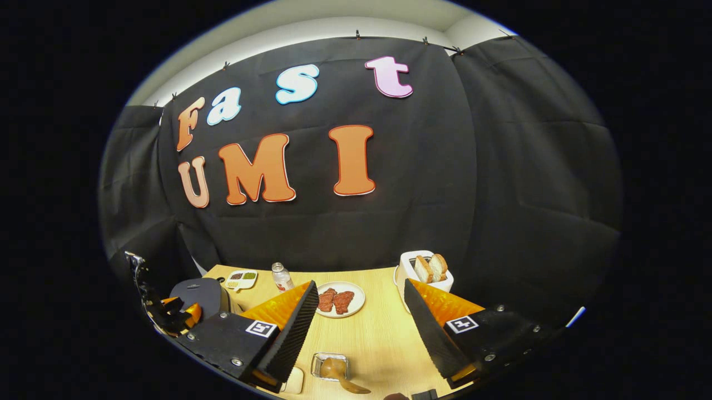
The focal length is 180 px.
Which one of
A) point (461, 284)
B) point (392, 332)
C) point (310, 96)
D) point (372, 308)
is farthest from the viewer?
point (461, 284)

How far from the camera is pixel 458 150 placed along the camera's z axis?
62.3 cm

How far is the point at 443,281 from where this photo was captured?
14.59 inches

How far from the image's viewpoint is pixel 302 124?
0.600m

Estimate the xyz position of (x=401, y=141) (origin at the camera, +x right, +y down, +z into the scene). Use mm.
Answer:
(167, -267, 621)

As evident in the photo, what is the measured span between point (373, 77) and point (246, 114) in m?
0.562

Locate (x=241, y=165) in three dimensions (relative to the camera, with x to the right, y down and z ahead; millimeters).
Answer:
(-494, -184, 631)

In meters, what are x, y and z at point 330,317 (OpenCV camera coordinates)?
(-0.084, 0.404, 0.450)

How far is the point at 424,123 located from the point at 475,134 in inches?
10.75

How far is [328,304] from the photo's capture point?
505 millimetres

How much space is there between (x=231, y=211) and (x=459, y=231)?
1.059 meters

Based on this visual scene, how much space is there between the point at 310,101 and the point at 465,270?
1105 millimetres

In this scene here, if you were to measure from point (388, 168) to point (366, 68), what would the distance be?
509 millimetres

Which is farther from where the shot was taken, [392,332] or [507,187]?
[507,187]

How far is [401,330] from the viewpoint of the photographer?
1.202 ft

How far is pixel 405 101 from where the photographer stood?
0.582 m

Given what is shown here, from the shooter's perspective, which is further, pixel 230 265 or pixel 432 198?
pixel 230 265

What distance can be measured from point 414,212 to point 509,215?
40.7 cm

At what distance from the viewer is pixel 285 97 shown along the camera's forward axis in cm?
55.5

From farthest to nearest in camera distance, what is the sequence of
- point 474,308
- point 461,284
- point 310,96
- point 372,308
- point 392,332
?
point 461,284
point 310,96
point 372,308
point 392,332
point 474,308

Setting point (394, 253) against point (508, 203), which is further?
point (394, 253)

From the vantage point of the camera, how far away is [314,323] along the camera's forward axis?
42.2 cm

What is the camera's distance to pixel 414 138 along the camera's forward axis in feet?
2.025
